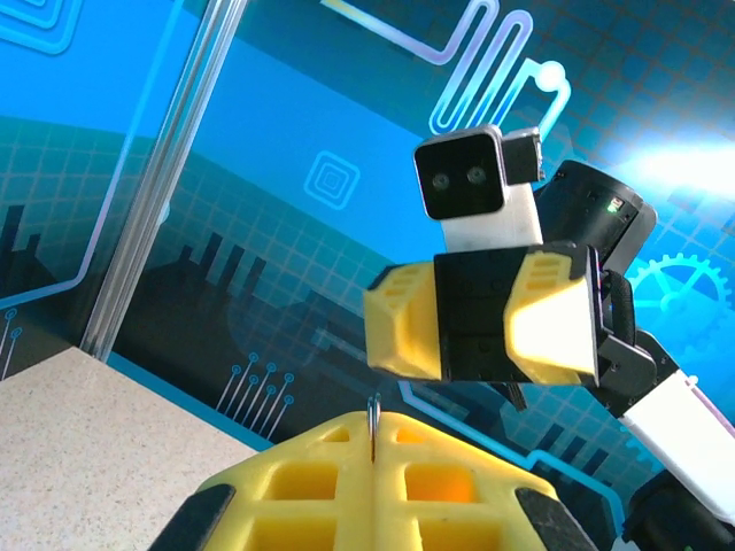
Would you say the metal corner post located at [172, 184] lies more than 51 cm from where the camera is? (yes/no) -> Yes.
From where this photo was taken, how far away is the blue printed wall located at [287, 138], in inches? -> ~27.6 in.
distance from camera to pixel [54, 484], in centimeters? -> ~56.0 cm.
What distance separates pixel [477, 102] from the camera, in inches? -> ~25.4 in.
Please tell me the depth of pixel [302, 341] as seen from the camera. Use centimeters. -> ~77.9 cm.
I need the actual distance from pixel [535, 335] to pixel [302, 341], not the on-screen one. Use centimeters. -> ~65.7 cm.
